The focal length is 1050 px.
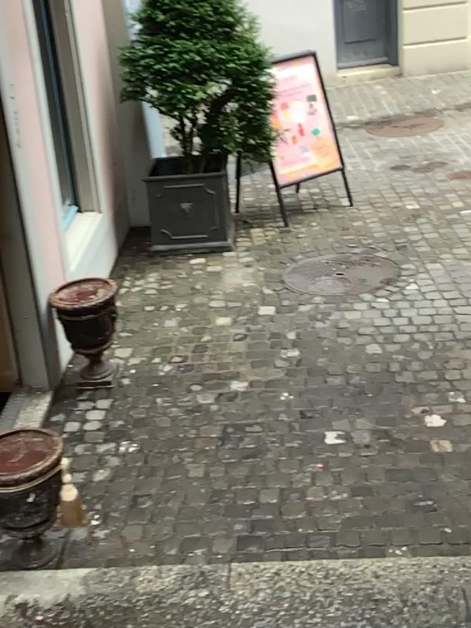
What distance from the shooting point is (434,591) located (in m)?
3.37

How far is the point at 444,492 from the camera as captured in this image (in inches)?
167

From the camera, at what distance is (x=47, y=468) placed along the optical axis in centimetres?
414

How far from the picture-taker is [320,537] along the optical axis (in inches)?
159

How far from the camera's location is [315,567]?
3650mm

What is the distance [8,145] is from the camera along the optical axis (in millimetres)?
4772

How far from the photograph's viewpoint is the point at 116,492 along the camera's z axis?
4.49 meters
